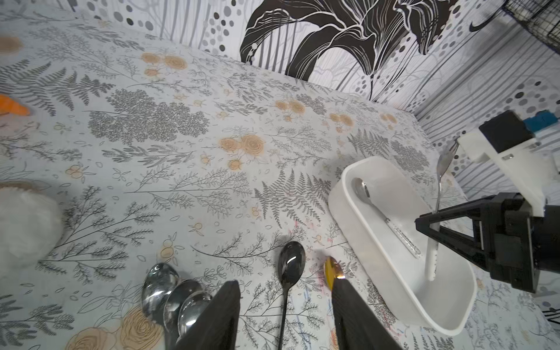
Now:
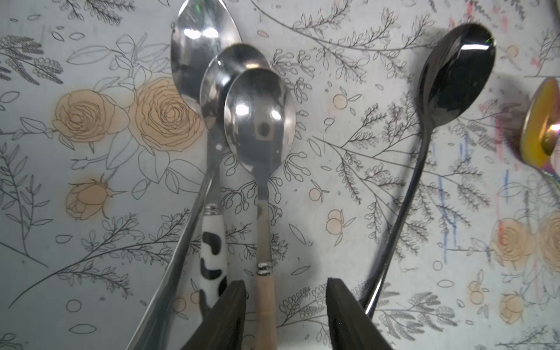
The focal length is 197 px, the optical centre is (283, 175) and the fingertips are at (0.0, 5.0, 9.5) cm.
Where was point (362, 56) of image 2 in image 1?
[250, 259]
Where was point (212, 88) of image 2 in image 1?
[169, 314]
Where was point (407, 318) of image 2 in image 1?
out of view
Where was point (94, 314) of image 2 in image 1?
out of view
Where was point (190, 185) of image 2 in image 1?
out of view
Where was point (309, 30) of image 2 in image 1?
[222, 253]
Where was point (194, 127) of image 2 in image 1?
[157, 331]
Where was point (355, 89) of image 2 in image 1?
[248, 279]
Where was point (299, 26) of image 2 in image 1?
[216, 253]
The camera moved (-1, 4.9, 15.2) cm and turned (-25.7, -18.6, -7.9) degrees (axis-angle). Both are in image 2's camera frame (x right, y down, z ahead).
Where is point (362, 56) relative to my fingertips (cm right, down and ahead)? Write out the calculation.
In image 1: (250, 259)
Lens distortion: small, but non-square pixels can throw off triangulation
Estimated depth ~ 12.3 cm
Right of the camera ~ 5.0 cm
Down from the camera ~ -7.0 cm
Offset = (right, down, depth) - fingertips = (5.0, -7.0, 12.3) - (0.0, 5.0, 9.5) = (5.0, -12.0, 2.8) cm
Between the fingers? no
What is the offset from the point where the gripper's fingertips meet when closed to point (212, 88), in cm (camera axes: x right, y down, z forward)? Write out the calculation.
In image 1: (169, 314)
Lens distortion: small, but non-square pixels can throw off triangulation
Estimated depth ~ 9.3 cm
Right of the camera ~ -3.3 cm
Down from the camera ~ -3.9 cm
Offset = (right, down, depth) - fingertips = (-3.3, -3.9, 9.3) - (0.0, 5.0, 9.5) = (-3.3, -8.9, -0.2) cm
Between the fingers? no
